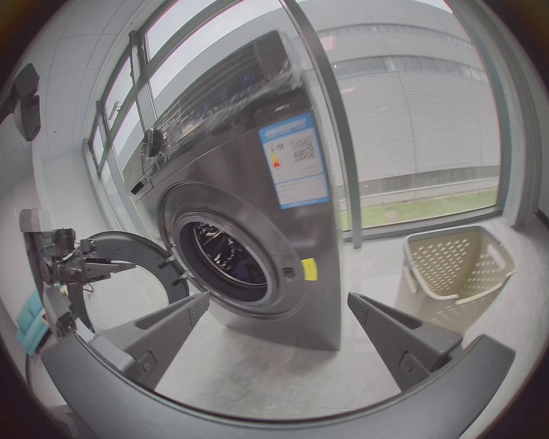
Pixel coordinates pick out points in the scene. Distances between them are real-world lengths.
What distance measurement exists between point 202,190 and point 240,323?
0.554m

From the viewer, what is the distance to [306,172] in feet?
0.580

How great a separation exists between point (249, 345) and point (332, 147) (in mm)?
1070

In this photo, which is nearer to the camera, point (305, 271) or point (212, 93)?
point (212, 93)

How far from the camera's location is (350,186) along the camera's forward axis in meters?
0.747

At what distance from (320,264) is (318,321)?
0.213 metres

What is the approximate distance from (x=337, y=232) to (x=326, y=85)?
29.62 inches

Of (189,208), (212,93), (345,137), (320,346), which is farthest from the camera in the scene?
(345,137)

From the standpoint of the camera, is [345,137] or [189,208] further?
[345,137]

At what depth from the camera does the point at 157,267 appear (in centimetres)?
37.8

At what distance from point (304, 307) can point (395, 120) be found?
0.974 m

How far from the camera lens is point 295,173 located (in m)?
0.182

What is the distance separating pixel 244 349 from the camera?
0.526 m

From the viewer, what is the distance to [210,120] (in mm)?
171

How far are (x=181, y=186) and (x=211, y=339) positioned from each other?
771 millimetres

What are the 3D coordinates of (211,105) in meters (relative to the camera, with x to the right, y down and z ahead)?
(-0.087, -0.155, 0.162)

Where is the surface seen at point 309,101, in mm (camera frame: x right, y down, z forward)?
(38, -132, 138)

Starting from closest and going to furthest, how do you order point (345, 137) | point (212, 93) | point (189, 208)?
point (212, 93) → point (189, 208) → point (345, 137)

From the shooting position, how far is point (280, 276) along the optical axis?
0.297 metres

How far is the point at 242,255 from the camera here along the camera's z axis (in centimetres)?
53.0

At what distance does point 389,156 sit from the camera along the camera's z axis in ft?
2.203

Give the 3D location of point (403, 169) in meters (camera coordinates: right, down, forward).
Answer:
(0.752, -0.289, 0.678)

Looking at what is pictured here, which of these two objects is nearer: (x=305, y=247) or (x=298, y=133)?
(x=298, y=133)
